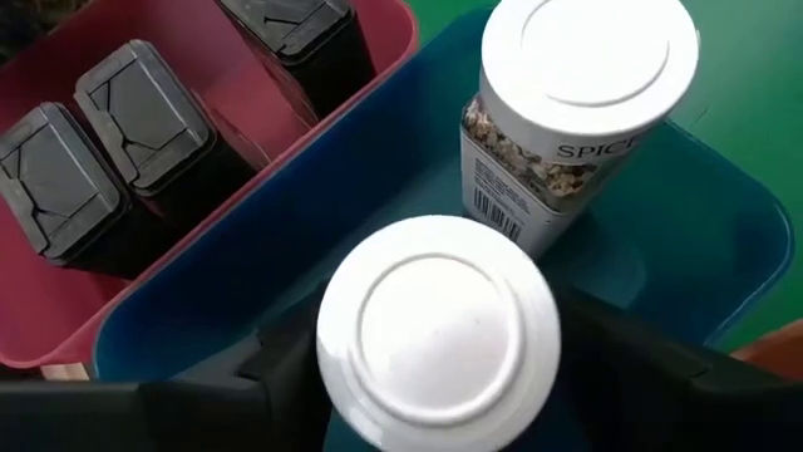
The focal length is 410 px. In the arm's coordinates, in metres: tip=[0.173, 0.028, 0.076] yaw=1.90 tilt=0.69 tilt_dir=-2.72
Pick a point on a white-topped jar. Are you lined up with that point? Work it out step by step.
White-topped jar: at (437, 333)
Going straight down, the gripper lands at: (442, 301)
Gap right in the picture ≈ -0.001 m
Gap up in the picture ≈ -0.012 m
Picture right, in the arm's axes = (cos(yaw), sin(yaw)) = (cos(1.90), sin(1.90)) = (-0.323, 0.946)
Picture up, in the arm's axes = (-sin(yaw), cos(yaw)) = (-0.946, -0.323)
Move = gap right × picture right + gap up × picture up = -0.001 × (-0.323, 0.946) + (-0.012) × (-0.946, -0.323) = (0.012, 0.003) m
Target = tip + move = (0.173, 0.028) + (0.012, 0.003) = (0.185, 0.031) m
Distance to move = √(0.012² + 0.003²) = 0.012 m
Lined up (within 0.02 m)? 0.012 < 0.02, so yes
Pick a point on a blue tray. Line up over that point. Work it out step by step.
Blue tray: at (703, 251)
Going straight down, the gripper lands at: (442, 301)
Gap right in the picture ≈ 0.093 m
Gap up in the picture ≈ 0.021 m
Picture right, in the arm's axes = (cos(yaw), sin(yaw)) = (cos(1.90), sin(1.90)) = (-0.323, 0.946)
Picture up, in the arm's axes = (-sin(yaw), cos(yaw)) = (-0.946, -0.323)
Move = gap right × picture right + gap up × picture up = 0.093 × (-0.323, 0.946) + 0.021 × (-0.946, -0.323) = (-0.050, 0.081) m
Target = tip + move = (0.173, 0.028) + (-0.050, 0.081) = (0.123, 0.109) m
Distance to move = √((-0.050)² + 0.081²) = 0.095 m
Lined up already (within 0.02 m)? 0.095 ≥ 0.02, so no
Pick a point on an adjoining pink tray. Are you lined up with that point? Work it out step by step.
Adjoining pink tray: at (271, 119)
Going straight down, the gripper lands at: (442, 301)
Gap right in the picture ≈ -0.091 m
Gap up in the picture ≈ 0.115 m
Picture right, in the arm's axes = (cos(yaw), sin(yaw)) = (cos(1.90), sin(1.90)) = (-0.323, 0.946)
Picture up, in the arm's axes = (-sin(yaw), cos(yaw)) = (-0.946, -0.323)
Move = gap right × picture right + gap up × picture up = -0.091 × (-0.323, 0.946) + 0.115 × (-0.946, -0.323) = (-0.079, -0.123) m
Target = tip + move = (0.173, 0.028) + (-0.079, -0.123) = (0.094, -0.095) m
Distance to move = √((-0.079)² + (-0.123)²) = 0.146 m
Lined up (within 0.02 m)? 0.146 ≥ 0.02, so no
